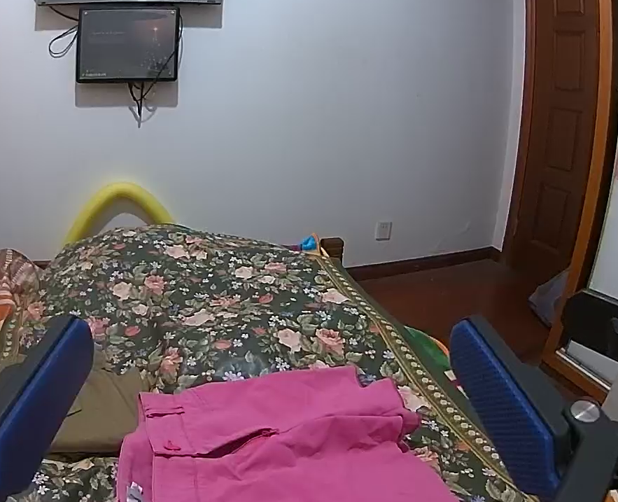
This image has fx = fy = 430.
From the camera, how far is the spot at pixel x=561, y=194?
About 2.03m.
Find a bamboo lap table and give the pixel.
I don't see the bamboo lap table anywhere in the frame.
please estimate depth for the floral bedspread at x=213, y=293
Maybe 0.84m.
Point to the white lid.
I can't tell, because I don't see any white lid.
